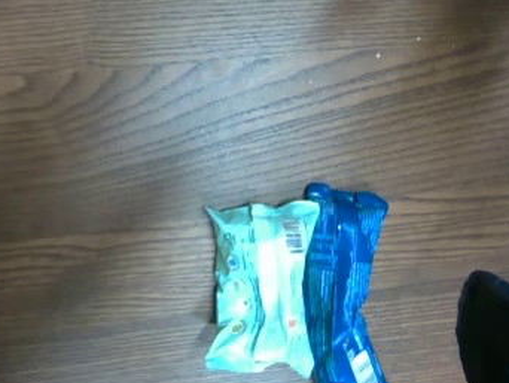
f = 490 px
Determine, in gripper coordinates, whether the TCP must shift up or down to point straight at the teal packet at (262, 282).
Down.
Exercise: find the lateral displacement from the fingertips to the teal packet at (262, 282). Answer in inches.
Right 1.9 in.
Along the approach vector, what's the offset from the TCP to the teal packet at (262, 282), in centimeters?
Approx. 19.2 cm.
